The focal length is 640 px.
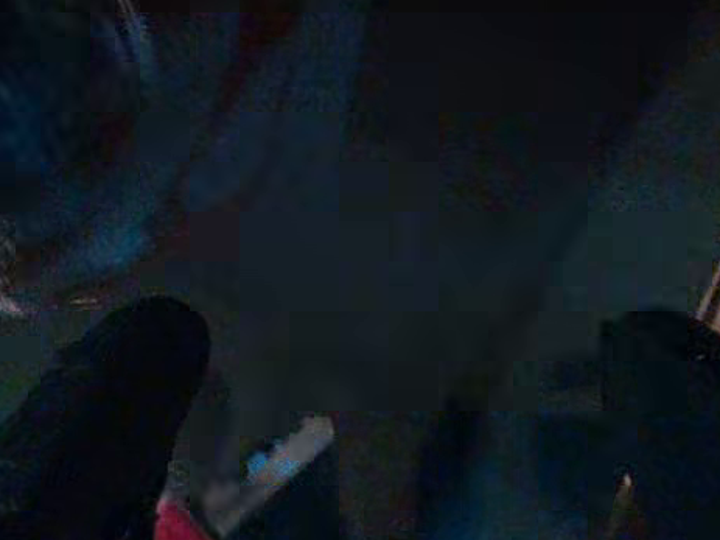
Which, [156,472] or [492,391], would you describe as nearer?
[156,472]

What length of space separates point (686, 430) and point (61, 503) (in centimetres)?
7.1

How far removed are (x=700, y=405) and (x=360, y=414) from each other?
96 millimetres

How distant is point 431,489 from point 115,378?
0.104 metres

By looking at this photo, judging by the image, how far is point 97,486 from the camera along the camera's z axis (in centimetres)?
6.9

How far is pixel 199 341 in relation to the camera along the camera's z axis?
9.4 centimetres

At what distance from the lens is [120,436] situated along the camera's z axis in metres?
0.075

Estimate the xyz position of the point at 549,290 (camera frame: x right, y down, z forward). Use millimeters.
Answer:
(49, 5, 165)

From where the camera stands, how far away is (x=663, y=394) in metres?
0.081

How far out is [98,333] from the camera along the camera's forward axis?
0.238ft

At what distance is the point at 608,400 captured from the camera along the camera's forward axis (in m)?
0.096

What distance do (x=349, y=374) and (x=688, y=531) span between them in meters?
0.098

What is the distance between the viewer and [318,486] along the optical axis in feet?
0.502

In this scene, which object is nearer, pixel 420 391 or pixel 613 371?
pixel 613 371

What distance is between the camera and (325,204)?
17.8cm

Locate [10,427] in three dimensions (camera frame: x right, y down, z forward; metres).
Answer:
(-0.034, 0.015, 0.060)

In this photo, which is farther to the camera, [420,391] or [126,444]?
[420,391]

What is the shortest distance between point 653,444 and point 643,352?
0.040 feet

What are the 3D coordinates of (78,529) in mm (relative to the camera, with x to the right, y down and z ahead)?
(-29, 27, 64)

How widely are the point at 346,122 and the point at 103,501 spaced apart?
0.137 m

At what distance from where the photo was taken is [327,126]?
0.604ft
